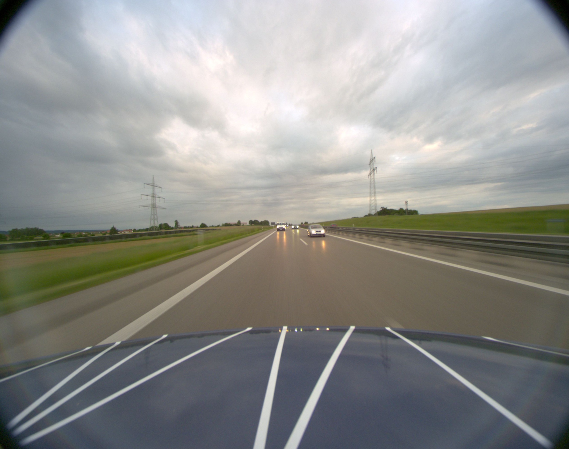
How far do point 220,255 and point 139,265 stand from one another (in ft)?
13.0

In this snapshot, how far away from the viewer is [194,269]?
7801 mm

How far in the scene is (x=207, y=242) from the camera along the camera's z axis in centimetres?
2033

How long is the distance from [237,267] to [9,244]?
92124 mm

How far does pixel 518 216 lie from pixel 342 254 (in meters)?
34.0

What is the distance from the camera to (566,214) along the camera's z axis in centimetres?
2371

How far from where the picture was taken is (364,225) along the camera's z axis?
6411 cm

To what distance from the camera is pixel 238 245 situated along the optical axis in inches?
665

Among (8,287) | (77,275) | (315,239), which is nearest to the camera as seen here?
(8,287)

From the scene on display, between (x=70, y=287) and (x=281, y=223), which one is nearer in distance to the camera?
(x=70, y=287)

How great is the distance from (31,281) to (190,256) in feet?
18.4

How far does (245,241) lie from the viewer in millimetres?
21276

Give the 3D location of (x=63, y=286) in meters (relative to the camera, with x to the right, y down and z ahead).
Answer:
(-7.37, 1.98, 6.62)

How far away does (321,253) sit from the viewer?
36.1 ft

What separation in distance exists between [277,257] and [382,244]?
27.7 ft

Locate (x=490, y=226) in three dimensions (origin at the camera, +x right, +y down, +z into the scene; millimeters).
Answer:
(25718, 11, 25070)

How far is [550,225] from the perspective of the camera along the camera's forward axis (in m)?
19.5

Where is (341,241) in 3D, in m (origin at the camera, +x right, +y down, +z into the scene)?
(4.70, 1.25, 16.90)

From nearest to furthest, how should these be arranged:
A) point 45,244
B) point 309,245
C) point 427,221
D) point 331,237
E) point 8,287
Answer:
point 8,287, point 309,245, point 331,237, point 427,221, point 45,244

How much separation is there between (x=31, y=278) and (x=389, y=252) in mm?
13604

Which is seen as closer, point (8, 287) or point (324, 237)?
point (8, 287)

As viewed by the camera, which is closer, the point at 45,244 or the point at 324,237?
the point at 324,237

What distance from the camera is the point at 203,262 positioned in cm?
936
